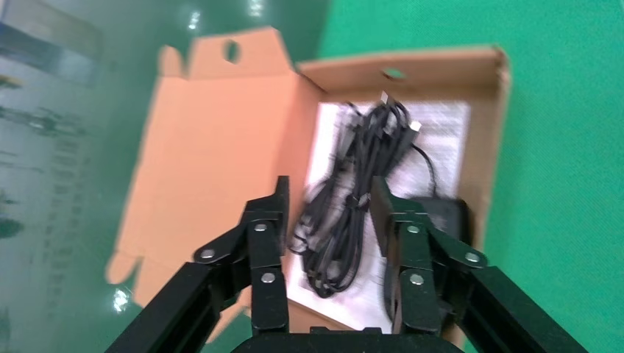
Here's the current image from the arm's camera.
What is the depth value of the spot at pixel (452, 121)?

25.3 centimetres

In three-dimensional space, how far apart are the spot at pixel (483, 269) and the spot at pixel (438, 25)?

24.1 centimetres

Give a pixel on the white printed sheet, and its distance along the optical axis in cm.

(441, 121), 25.8 centimetres

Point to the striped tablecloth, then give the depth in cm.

I'd need a view that shows the striped tablecloth, and this one doesn't.

